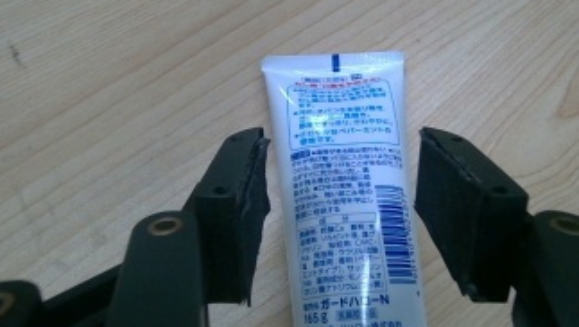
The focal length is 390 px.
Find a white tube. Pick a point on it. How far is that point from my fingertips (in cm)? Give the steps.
Where the fingertips would meet: at (337, 143), depth ≈ 11.2 cm
White tube: at (345, 211), depth ≈ 13.1 cm
Forward = object depth - fingertip depth = 13.1 - 11.2 = 1.9 cm
Right of the fingertips ≈ 0.4 cm
Down from the fingertips ≈ 2.3 cm
Total distance = √(forward² + right² + down²) = √(1.9² + 0.4² + 2.3²) = 3.0 cm
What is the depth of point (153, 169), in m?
0.16
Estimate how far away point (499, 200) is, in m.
0.07
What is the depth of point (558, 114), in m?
0.17
